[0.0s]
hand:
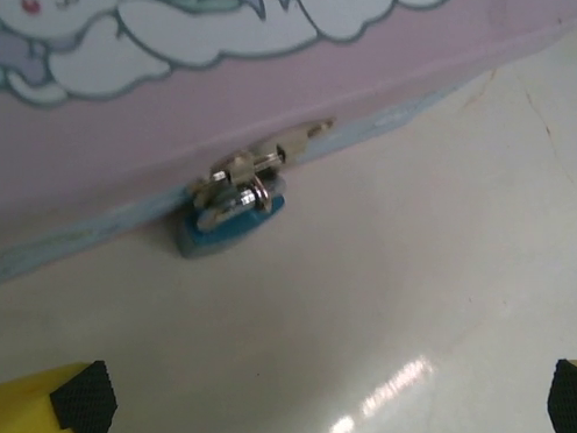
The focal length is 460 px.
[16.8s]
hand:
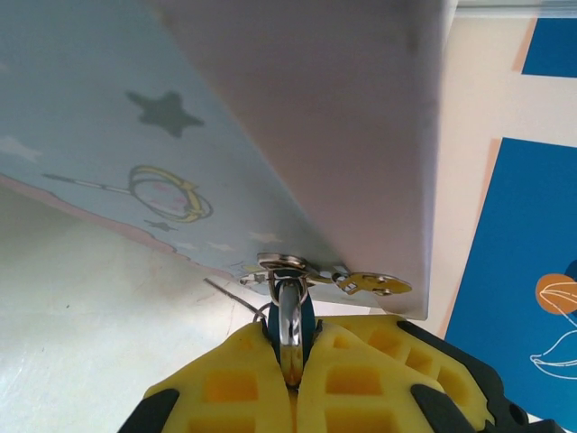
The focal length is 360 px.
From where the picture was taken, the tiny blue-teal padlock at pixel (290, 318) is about 7.8 centimetres away.
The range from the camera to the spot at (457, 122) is 62.8 centimetres.
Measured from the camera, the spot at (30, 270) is 10.2 centimetres away.
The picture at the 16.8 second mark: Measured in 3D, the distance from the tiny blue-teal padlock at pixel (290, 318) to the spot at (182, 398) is 2.7 centimetres.
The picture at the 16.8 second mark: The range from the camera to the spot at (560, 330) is 53.4 centimetres.
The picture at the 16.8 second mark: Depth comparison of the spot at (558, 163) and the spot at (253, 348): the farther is the spot at (558, 163).
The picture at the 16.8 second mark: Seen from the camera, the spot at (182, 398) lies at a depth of 6.0 centimetres.
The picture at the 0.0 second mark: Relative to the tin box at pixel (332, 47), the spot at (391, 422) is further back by 7.3 centimetres.
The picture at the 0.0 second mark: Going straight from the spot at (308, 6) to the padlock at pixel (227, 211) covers 4.3 centimetres.
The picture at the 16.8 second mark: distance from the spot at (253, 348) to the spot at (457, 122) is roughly 65.8 centimetres
